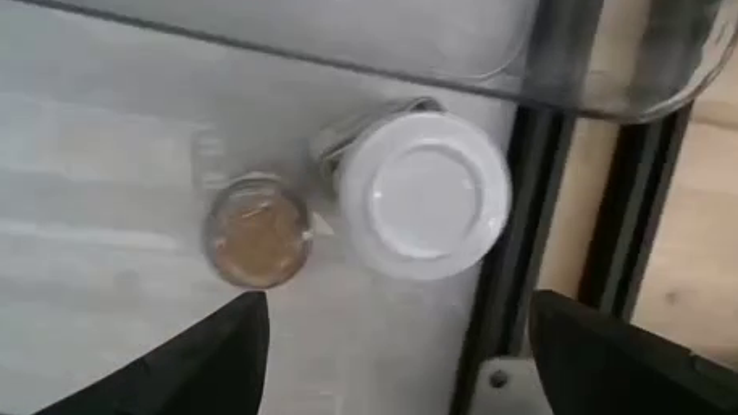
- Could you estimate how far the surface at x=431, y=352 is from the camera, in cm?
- 26.2 centimetres
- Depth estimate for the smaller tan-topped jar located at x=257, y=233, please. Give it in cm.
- 18.1 centimetres
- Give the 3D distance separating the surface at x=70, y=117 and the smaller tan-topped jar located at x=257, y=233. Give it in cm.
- 10.3 centimetres
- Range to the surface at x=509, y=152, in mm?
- 246 millimetres
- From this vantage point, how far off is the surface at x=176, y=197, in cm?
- 22.7 centimetres
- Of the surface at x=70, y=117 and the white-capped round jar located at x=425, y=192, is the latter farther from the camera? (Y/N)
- N
